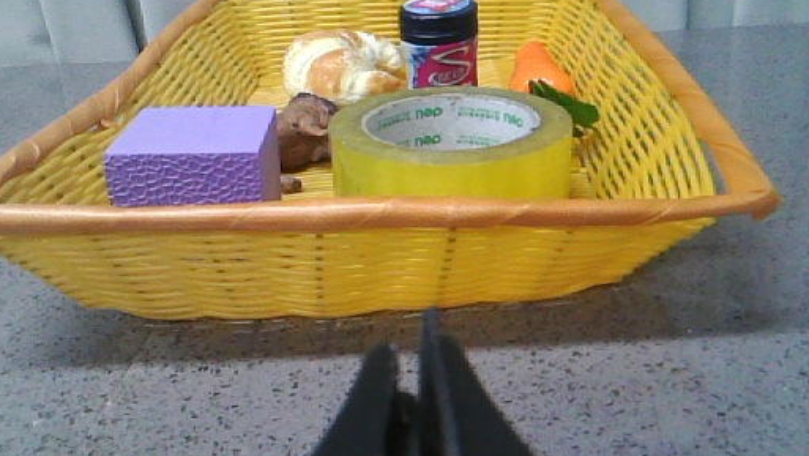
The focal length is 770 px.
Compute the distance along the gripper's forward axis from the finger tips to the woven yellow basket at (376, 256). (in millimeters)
152 mm

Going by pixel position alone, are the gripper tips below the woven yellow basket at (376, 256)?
yes

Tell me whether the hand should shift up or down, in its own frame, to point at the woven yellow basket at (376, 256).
down

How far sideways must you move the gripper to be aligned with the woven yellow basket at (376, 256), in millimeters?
left by 13 mm

